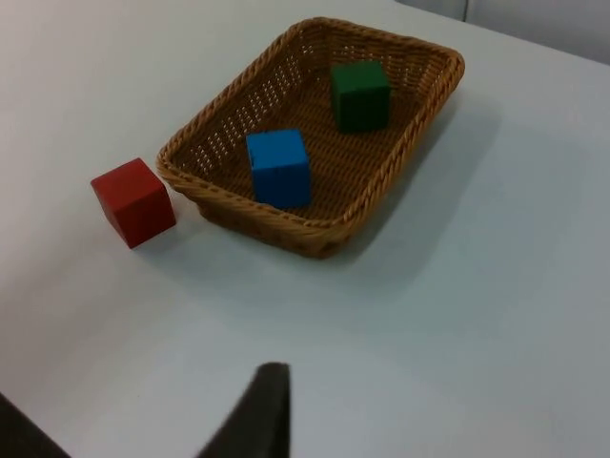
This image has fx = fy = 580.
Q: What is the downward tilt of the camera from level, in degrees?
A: 47
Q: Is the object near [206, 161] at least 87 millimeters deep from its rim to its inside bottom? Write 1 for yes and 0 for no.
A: 0
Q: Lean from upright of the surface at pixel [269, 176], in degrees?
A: 2
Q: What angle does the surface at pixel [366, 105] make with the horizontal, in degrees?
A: 89
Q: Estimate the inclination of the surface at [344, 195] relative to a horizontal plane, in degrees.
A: 1
